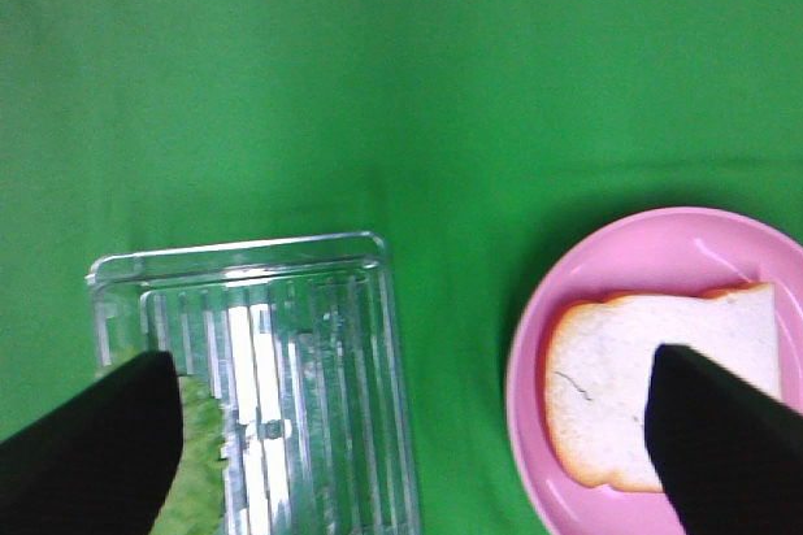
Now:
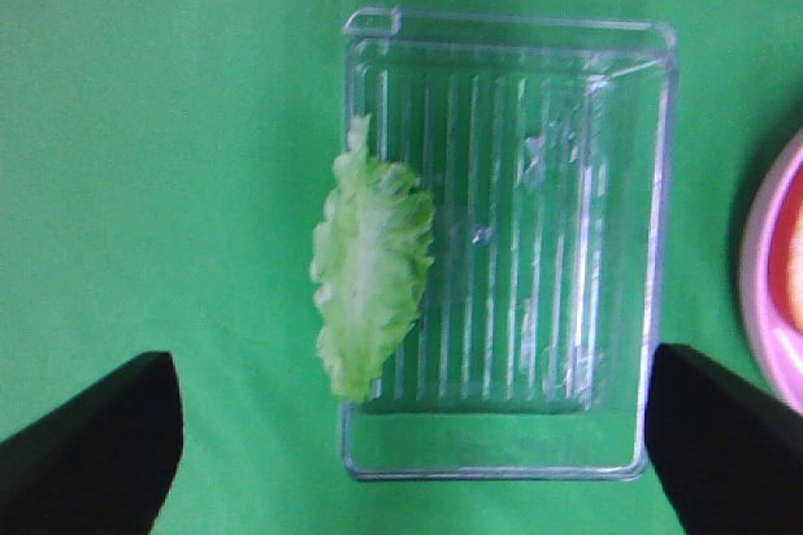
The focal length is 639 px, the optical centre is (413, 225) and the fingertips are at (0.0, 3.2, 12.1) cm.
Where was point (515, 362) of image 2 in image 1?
out of view
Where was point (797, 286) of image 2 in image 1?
[559, 437]
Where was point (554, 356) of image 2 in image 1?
out of view
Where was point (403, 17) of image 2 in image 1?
[144, 258]
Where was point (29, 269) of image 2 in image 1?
out of view
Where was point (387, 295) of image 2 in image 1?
[181, 507]
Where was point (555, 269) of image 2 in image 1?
[346, 451]
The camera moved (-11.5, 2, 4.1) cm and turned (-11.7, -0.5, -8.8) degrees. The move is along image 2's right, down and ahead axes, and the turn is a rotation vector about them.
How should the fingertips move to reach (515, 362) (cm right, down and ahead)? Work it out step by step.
Same point in image 1: out of view, so can't triangulate
Depth ≈ 32.1 cm
Right of the camera = (x - centre x) · depth / focal length = (515 - 413) · 32.1 / 639 = 5.1 cm
Down from the camera = (y - centre y) · depth / focal length = (362 - 225) · 32.1 / 639 = 6.9 cm
From the fingertips = (right, down, depth) - fingertips = (5.1, 6.9, 32.1) - (0.0, 3.2, 12.1) = (5.1, 3.7, 20.0) cm
Is that point where the fingertips would close? no
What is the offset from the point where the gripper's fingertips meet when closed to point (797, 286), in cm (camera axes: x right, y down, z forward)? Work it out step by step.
Same point in image 1: (559, 437)
Lens distortion: small
Corrected for the turn = (559, 437) rotated by (11.7, 0.5, 8.8) degrees = (535, 319)
Disparity in x = 535 - 797 = -262 px
Pixels from centre = 535 - 413 = 122 px
Depth = (focal length · move right - pixels from centre · move ahead) / disparity = (639 · (-11.5) - 122 · 4.1) / (-262) = (-7348.5 - 500.2) / (-262) = -7848.7 / (-262) = 30.0 cm
Right of the camera ≈ 17.8 cm
Down from the camera ≈ 2.8 cm
From the fingertips = (right, down, depth) - fingertips = (17.8, 2.8, 30.0) - (0.0, 3.2, 12.1) = (17.8, -0.4, 17.9) cm
Is that point where the fingertips would close? no
